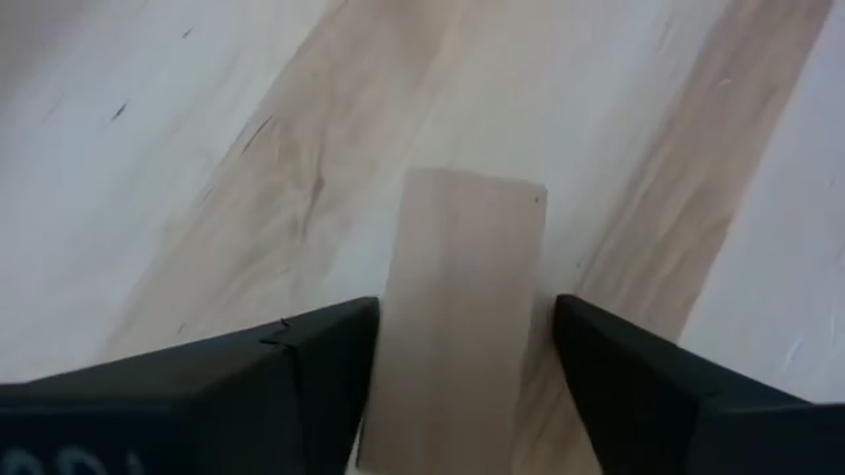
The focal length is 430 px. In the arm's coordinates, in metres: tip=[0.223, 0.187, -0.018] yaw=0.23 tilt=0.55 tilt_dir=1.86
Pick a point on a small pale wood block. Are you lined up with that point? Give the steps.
Small pale wood block: pixel (456, 318)
Where the gripper would land: (466, 316)
Error right in the image ≈ -0.003 m
Error up in the image ≈ 0.000 m
Image right, in the arm's axes = (cos(yaw), sin(yaw)) = (cos(0.23), sin(0.23)) = (0.974, 0.228)
Image up, in the arm's axes = (-sin(yaw), cos(yaw)) = (-0.228, 0.974)
Move = error right × image right + error up × image up = -0.003 × (0.974, 0.228) + 0.000 × (-0.228, 0.974) = (-0.003, -0.001) m
New position = tip + move = (0.223, 0.187) + (-0.003, -0.001) = (0.220, 0.186) m
Distance to move = √((-0.003)² + (-0.001)²) = 0.003 m
Lined up (within 0.02 m)? 0.003 < 0.02, so yes
